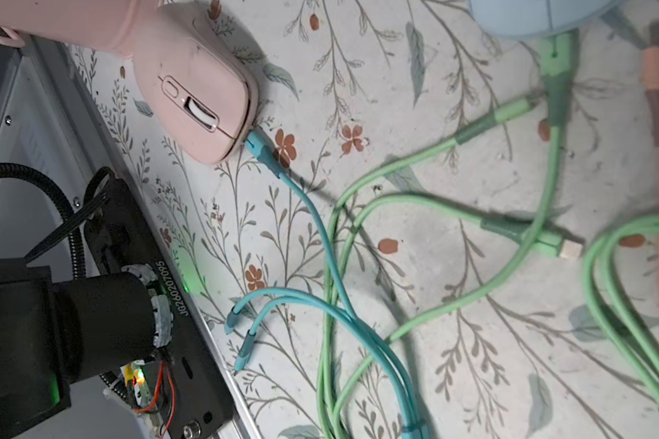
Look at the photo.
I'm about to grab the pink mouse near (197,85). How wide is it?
About 2.2 inches
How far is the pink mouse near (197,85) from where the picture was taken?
About 9.2 inches
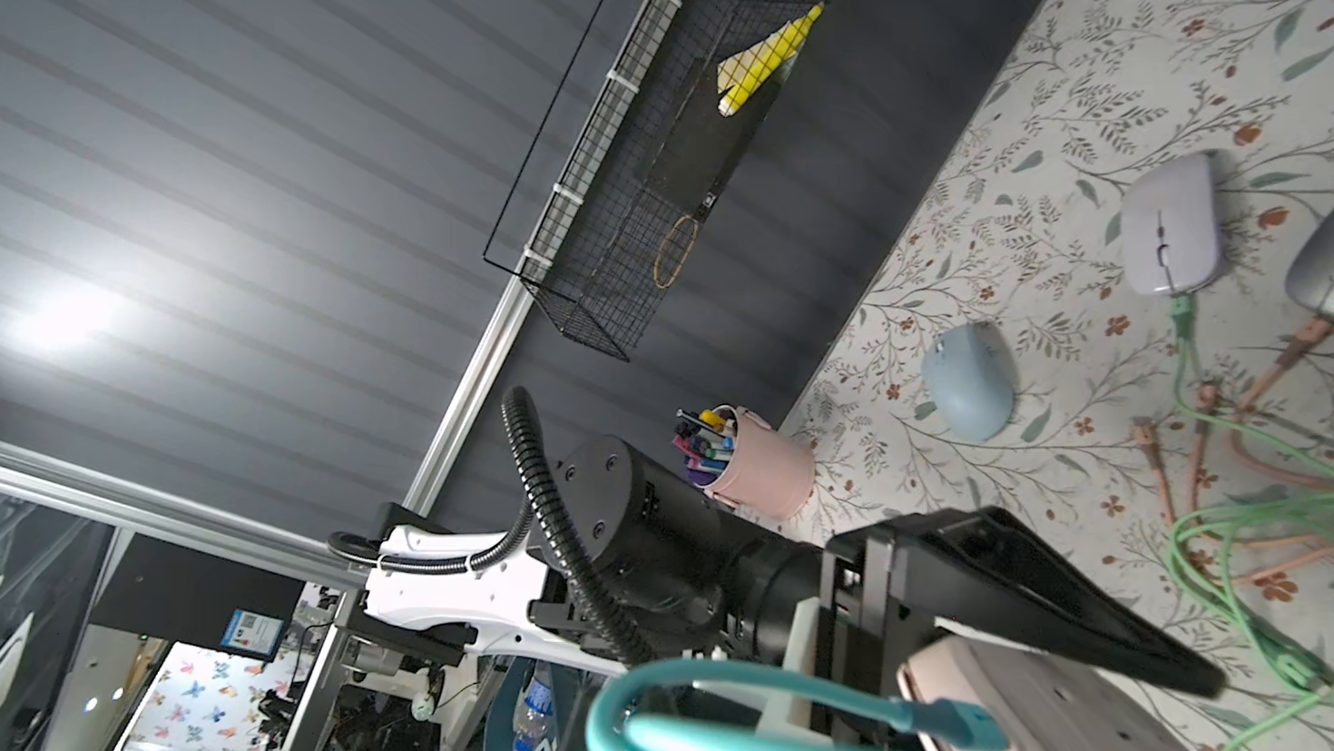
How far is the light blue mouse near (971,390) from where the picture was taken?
About 21.1 inches
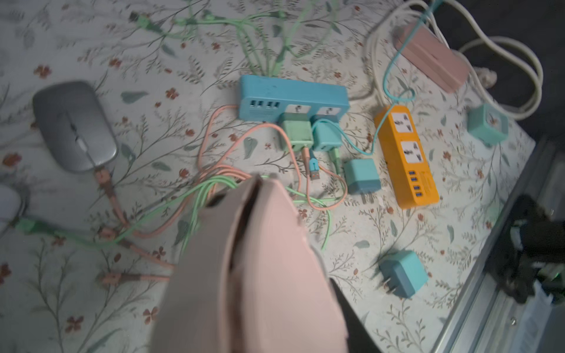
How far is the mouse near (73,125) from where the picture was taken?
About 8.2 inches
